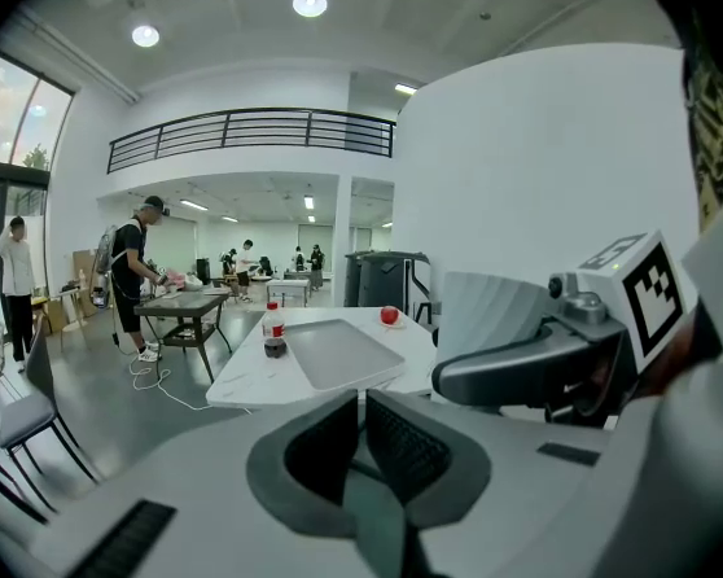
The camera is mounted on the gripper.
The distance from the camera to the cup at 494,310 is 0.110 metres.
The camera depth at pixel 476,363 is 0.097 metres.
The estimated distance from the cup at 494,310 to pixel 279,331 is 0.506 metres.
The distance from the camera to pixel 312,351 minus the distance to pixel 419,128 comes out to -1.746 metres.
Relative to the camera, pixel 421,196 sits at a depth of 2.349 metres.
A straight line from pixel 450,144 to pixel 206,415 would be 3.209 metres long.
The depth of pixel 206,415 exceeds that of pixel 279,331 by 0.448 metres.
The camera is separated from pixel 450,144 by 1.743 metres.
